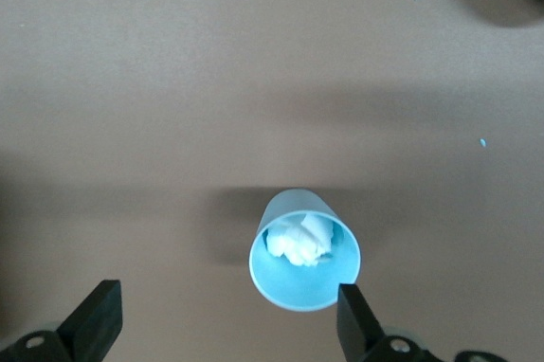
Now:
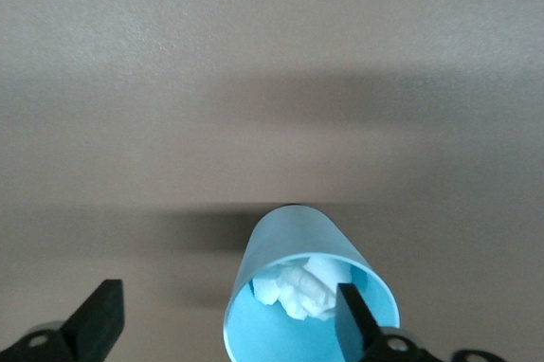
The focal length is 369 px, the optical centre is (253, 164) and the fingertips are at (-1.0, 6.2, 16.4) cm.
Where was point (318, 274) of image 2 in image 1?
[311, 229]
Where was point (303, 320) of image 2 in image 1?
[301, 266]
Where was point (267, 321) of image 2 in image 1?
[277, 267]
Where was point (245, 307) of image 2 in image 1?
[262, 258]
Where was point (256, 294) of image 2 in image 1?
[269, 248]
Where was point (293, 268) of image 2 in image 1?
[294, 228]
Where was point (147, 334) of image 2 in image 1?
[186, 284]
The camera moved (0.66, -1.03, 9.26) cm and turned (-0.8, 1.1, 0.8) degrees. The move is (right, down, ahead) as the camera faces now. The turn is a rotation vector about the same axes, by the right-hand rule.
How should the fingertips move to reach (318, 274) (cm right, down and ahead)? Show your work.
Match in image 1: (311, 229)
Lens distortion: small
Corrected for the turn = (311, 229) rotated by (0.8, -1.1, -0.8) degrees = (304, 223)
Shift in y = 223 - 274 = -51 px
Pixels from centre = 223 - 164 = 59 px
Depth = (focal length * move down - pixels from centre * move ahead) / shift = (369 * (-1.03) - 59 * 9.26) / (-51) = (-380.07 - 546.34) / (-51) = -926.41 / (-51) = 18.2 cm
Right of the camera = (x - centre x) * depth / focal length = (318 - 253) * 18.2 / 369 = 3.2 cm
Down from the camera = (y - centre y) * depth / focal length = (274 - 164) * 18.2 / 369 = 5.4 cm
From the fingertips = (right, down, depth) - fingertips = (3.2, 5.4, 18.2) - (-1.0, 6.2, 16.4) = (4.2, -0.8, 1.8) cm
Would closing now pinch that exact spot? no
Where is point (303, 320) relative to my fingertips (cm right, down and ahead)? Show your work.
Match in image 1: (301, 266)
Lens distortion: small
Corrected for the turn = (301, 266) rotated by (0.8, -1.1, -0.8) degrees = (295, 260)
Shift in y = 260 - 320 = -60 px
Pixels from centre = 260 - 164 = 96 px
Depth = (focal length * move down - pixels from centre * move ahead) / shift = (369 * (-1.03) - 96 * 9.26) / (-60) = (-380.07 - 888.96) / (-60) = -1269.03 / (-60) = 21.2 cm
Right of the camera = (x - centre x) * depth / focal length = (303 - 253) * 21.2 / 369 = 2.9 cm
Down from the camera = (y - centre y) * depth / focal length = (320 - 164) * 21.2 / 369 = 9.0 cm
From the fingertips = (right, down, depth) - fingertips = (2.9, 9.0, 21.2) - (-1.0, 6.2, 16.4) = (3.9, 2.8, 4.8) cm
Would closing now pinch that exact spot? no
